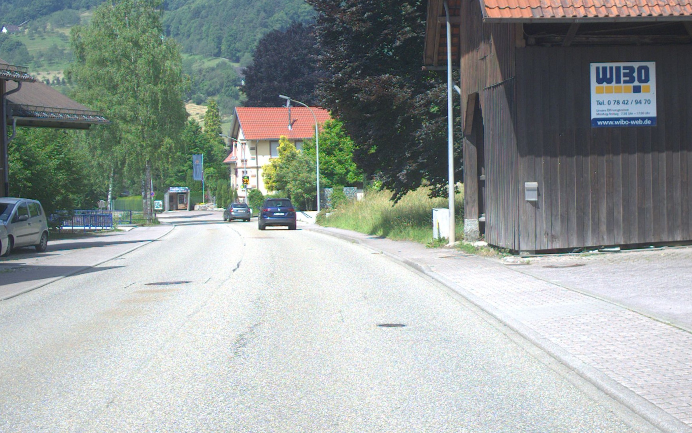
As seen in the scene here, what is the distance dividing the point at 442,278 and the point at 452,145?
57.3ft

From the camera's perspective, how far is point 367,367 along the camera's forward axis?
11.9 meters

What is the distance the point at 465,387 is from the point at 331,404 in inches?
55.3

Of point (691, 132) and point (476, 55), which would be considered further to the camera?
point (476, 55)

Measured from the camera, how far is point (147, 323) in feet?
53.0

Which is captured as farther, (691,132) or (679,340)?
(691,132)

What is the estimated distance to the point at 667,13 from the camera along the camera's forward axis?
25284 mm

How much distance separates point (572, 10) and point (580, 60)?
1.61 metres

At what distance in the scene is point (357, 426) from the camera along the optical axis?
8865 mm

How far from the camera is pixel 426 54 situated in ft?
136

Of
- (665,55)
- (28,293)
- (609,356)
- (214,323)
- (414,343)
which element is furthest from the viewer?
(665,55)

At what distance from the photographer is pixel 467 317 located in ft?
55.1

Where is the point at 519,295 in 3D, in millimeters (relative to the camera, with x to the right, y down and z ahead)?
(2466, 1117, 19361)

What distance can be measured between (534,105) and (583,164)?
1499mm

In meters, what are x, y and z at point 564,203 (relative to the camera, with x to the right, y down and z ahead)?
(4.32, -0.25, 26.86)

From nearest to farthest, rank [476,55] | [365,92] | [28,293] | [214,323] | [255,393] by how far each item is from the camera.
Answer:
[255,393], [214,323], [28,293], [476,55], [365,92]

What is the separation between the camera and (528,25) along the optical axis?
26.6m

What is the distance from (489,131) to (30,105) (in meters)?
16.7

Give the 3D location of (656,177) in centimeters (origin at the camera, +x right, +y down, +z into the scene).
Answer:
(612, -77, 2683)

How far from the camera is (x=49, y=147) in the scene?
219ft

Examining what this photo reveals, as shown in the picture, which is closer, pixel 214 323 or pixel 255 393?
pixel 255 393

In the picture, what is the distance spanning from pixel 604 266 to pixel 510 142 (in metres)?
5.30

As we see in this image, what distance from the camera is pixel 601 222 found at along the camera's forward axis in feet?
88.0
